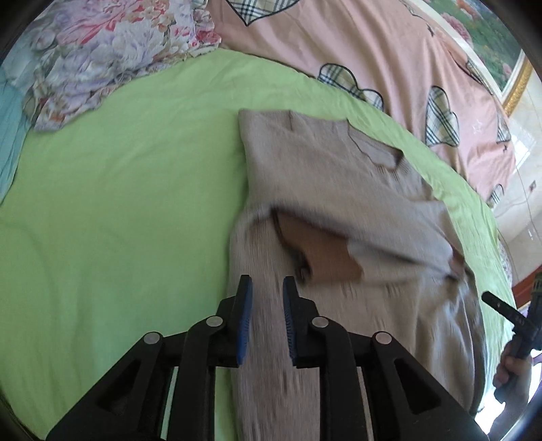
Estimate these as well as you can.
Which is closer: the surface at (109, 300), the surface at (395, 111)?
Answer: the surface at (109, 300)
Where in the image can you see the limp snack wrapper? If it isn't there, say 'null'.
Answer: null
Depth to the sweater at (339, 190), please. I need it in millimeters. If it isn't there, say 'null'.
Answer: 217 millimetres
